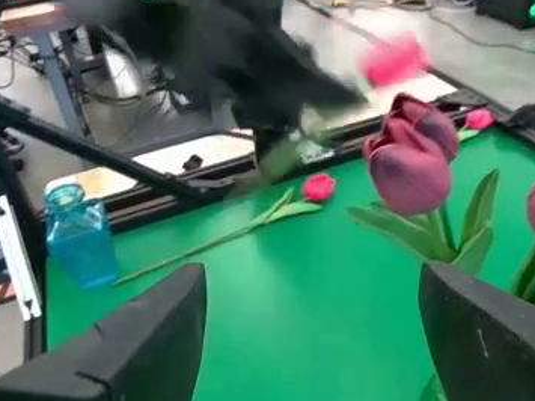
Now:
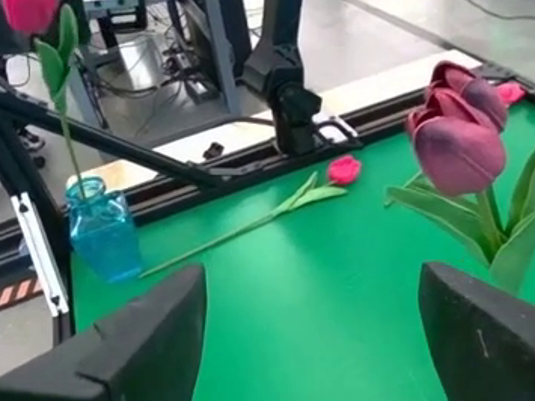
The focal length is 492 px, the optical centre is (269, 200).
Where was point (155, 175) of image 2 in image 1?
[135, 184]
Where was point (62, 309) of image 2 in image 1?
[35, 314]
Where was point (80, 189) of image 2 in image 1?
[59, 195]
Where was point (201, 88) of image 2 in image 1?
[184, 99]
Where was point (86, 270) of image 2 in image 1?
[61, 275]
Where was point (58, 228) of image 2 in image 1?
[34, 232]
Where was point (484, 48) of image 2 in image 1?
[464, 74]
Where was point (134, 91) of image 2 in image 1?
[119, 98]
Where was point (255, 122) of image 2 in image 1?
[236, 136]
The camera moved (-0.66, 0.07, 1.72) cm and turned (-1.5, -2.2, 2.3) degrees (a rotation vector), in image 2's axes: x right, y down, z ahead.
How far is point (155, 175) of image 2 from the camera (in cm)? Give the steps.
Match in image 1: (135, 184)
Lens distortion: small
Without the rotation = (135, 184) rotated by (1.5, 2.2, -2.3) degrees = (154, 176)
Disparity in x = 154 - 155 = -1 px, too small to triangulate
Depth by eye ≈ 75.8 cm
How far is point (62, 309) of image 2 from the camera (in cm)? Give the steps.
Match in image 1: (35, 314)
Lens distortion: small
Without the rotation = (35, 314) rotated by (1.5, 2.2, -2.3) degrees = (63, 307)
Disparity in y = 307 - 309 = -2 px, too small to triangulate
Depth by eye ≈ 58.2 cm
